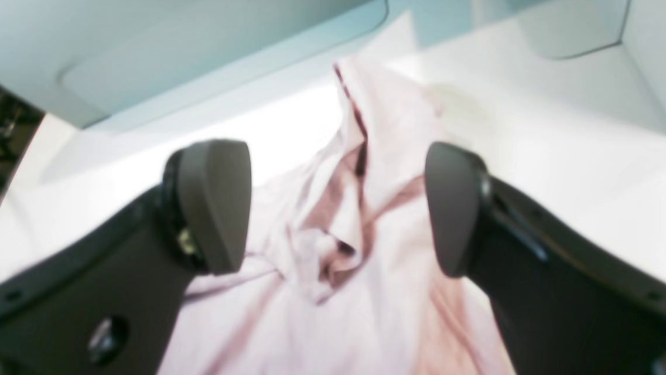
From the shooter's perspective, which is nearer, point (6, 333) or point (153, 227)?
point (6, 333)

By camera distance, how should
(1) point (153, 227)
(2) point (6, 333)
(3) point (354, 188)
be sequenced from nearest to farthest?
(2) point (6, 333), (1) point (153, 227), (3) point (354, 188)

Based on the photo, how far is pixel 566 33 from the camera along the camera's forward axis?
316 millimetres

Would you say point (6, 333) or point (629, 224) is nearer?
point (6, 333)

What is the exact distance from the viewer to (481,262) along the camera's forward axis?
79mm

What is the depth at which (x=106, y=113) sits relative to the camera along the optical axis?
583 mm

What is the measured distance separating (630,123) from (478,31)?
0.601 feet

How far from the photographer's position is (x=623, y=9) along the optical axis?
10.48 inches

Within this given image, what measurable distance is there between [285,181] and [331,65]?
0.589ft

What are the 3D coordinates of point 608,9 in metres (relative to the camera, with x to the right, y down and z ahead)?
(0.257, -0.166, 0.290)

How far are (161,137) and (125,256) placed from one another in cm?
50.1

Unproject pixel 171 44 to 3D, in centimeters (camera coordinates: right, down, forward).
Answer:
(-23.7, -20.9, 47.1)

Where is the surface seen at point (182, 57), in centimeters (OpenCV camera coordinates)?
(-22.8, -19.8, 48.9)

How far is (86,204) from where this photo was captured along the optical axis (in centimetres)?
48.8

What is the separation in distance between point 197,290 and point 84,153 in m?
0.422

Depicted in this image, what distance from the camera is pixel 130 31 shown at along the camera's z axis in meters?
0.450

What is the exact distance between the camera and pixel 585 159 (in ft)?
0.821

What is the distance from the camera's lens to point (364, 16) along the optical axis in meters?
0.450

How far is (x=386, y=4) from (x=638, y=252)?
0.403 meters

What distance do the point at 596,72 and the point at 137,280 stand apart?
1.225 ft

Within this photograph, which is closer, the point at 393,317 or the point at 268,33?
the point at 393,317

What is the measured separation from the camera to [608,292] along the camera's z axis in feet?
0.163

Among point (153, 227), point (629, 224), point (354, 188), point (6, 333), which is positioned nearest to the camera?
point (6, 333)
